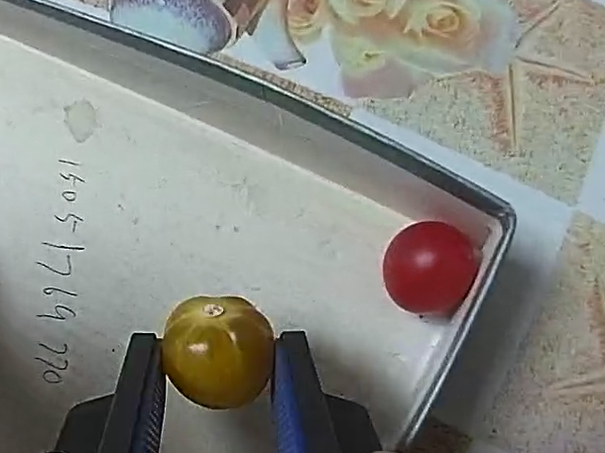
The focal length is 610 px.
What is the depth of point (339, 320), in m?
0.145
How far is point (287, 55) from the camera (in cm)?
17.1
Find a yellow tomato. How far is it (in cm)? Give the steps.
Location: (215, 339)
Opposite edges: (217, 296), (217, 407)
Apparent size = 407 − 296 = 111 px
True size ≈ 2.2 cm
Distance from the camera = focal length × true size / apparent size = 610 × 2.2 / 111 = 12.1 cm
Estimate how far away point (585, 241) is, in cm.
13.6
